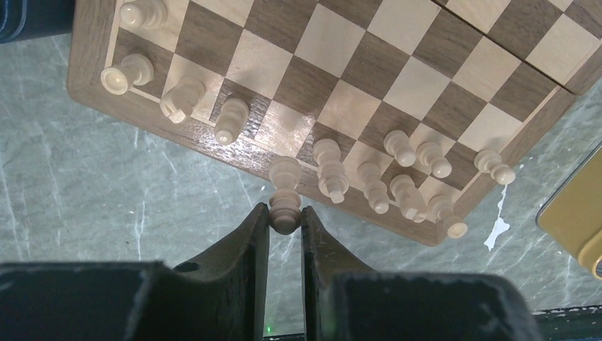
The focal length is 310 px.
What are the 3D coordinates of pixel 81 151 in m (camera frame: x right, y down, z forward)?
(-0.166, -0.016, 0.230)

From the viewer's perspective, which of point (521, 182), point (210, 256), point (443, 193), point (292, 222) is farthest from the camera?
point (521, 182)

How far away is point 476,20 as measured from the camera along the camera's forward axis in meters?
0.17

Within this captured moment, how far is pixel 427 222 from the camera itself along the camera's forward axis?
24.1 cm

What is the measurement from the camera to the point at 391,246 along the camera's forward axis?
28.7 cm

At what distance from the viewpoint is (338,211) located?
0.26 m

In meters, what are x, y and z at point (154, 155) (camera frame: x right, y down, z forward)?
(-0.111, -0.013, 0.233)

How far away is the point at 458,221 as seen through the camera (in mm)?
204

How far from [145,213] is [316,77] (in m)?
0.19

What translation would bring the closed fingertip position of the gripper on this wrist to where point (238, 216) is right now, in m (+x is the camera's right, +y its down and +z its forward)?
(-0.047, 0.020, 0.115)

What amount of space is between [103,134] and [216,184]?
0.09 meters

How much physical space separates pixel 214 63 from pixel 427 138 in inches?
5.63

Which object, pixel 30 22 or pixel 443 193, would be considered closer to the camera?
pixel 30 22

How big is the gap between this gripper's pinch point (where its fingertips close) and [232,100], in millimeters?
77

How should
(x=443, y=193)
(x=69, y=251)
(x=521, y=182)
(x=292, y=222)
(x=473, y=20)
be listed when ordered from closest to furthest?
(x=292, y=222)
(x=473, y=20)
(x=443, y=193)
(x=521, y=182)
(x=69, y=251)

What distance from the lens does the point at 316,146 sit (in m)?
0.20

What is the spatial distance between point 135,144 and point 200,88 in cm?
8.5

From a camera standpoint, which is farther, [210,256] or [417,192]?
[417,192]

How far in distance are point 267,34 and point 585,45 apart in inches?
7.21

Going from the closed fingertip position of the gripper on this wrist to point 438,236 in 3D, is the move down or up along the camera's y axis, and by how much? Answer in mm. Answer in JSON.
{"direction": "down", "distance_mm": 35}

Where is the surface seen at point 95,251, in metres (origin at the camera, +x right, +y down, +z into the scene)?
(-0.190, 0.074, 0.281)

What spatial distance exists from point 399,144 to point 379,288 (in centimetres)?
16.8

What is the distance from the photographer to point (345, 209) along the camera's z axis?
0.763 feet

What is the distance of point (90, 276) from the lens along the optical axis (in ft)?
0.11

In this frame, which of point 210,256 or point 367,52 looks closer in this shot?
point 210,256

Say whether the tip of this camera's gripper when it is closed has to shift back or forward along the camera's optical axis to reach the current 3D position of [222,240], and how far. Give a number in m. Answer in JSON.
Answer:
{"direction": "back", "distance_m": 0.051}

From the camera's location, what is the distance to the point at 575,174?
0.815 feet
